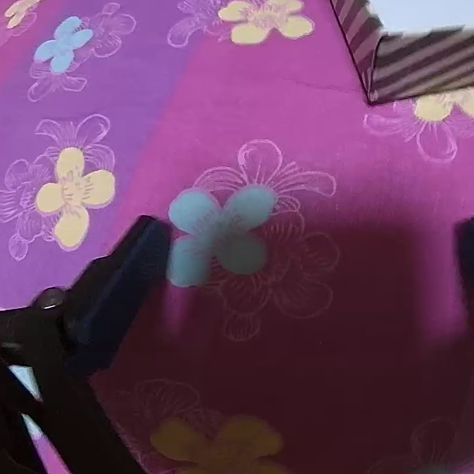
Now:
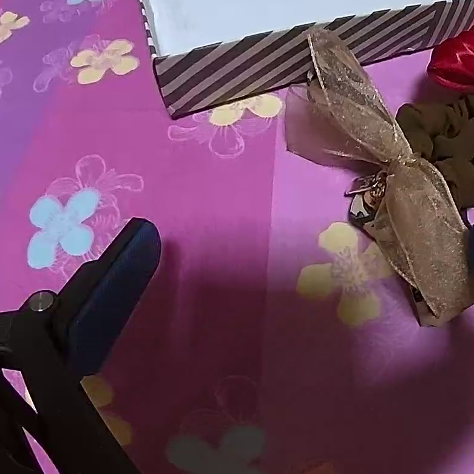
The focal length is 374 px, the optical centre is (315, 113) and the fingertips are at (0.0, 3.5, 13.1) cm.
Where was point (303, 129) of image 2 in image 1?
out of view
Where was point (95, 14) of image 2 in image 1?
out of view
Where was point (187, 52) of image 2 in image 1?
[426, 32]
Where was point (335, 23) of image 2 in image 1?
out of view
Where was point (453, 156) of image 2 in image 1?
out of view
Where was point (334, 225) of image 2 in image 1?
out of view
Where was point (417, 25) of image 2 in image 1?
out of view
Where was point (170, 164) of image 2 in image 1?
[372, 164]
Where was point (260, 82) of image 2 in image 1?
out of view
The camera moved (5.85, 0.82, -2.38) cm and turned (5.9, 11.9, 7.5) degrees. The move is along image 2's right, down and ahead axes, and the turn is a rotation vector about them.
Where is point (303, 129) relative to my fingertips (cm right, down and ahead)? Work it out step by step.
In image 1: out of view, so can't triangulate
Depth by eye ~ 17.0 cm
Right of the camera = (x - centre x) * depth / focal length = (303 - 315) * 17.0 / 374 = -0.5 cm
Down from the camera = (y - centre y) * depth / focal length = (129 - 113) * 17.0 / 374 = 0.7 cm
From the fingertips = (right, down, depth) - fingertips = (-0.5, 0.7, 17.0) - (0.0, 3.5, 13.1) = (-0.5, -2.8, 3.9) cm
Would the fingertips close on that exact spot? no
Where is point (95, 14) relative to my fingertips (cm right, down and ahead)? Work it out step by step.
In image 1: out of view, so can't triangulate
Depth by eye ~ 21.5 cm
Right of the camera ~ -14.8 cm
Down from the camera ~ -6.7 cm
From the fingertips = (right, down, depth) - fingertips = (-14.8, -6.7, 21.5) - (0.0, 3.5, 13.1) = (-14.8, -10.2, 8.4) cm
Would the fingertips close on that exact spot? no
